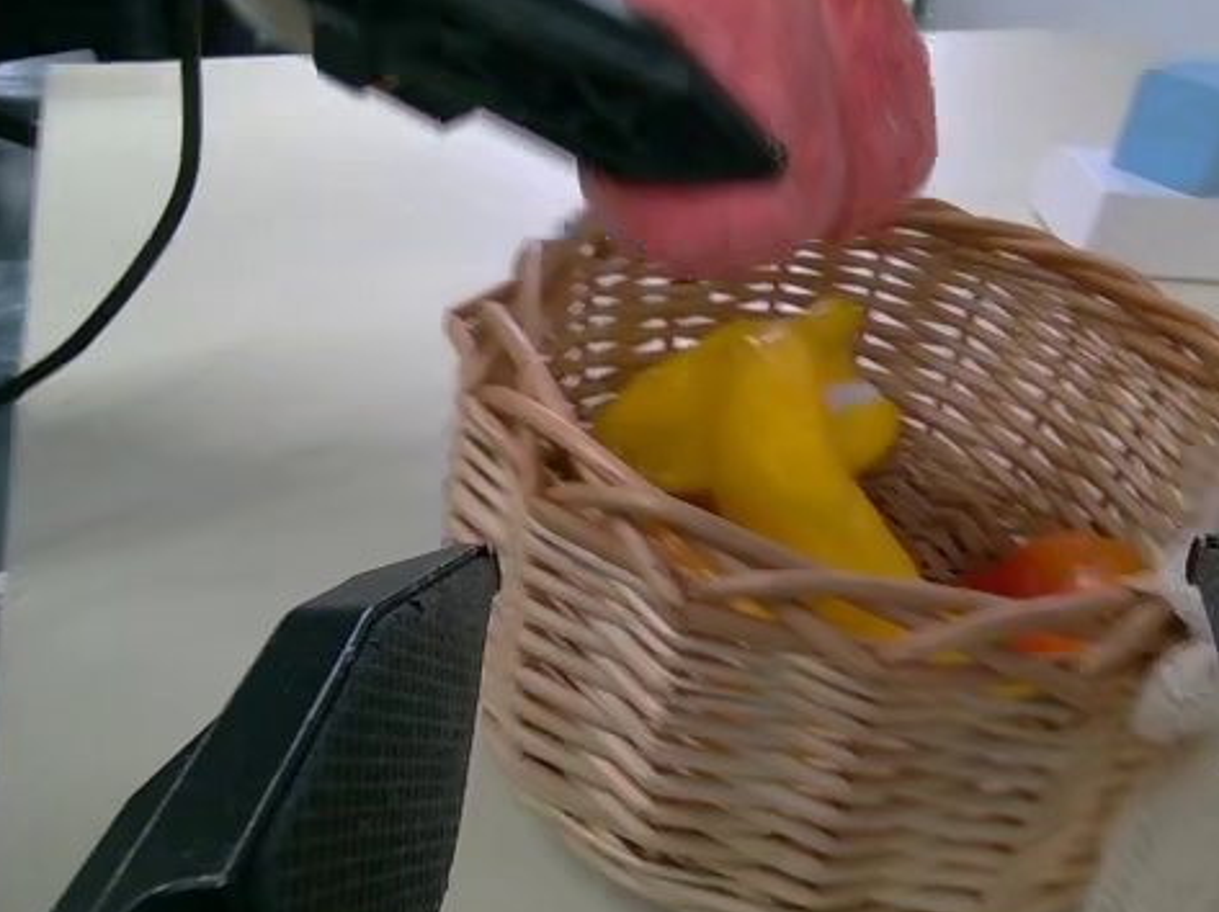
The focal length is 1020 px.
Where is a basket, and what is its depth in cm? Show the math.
Position in the image: (797, 784)
Edges: (451, 462), (1155, 652)
Size in pixels = √((1155 − 451)² + (652 − 462)²) = 729 px
Actual size ≈ 13.4 cm
Distance = focal length × actual size / size in pixels = 1020 × 13.4 / 729 = 18.7 cm
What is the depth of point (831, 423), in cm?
26.1
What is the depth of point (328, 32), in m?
0.20
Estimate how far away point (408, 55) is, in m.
0.19
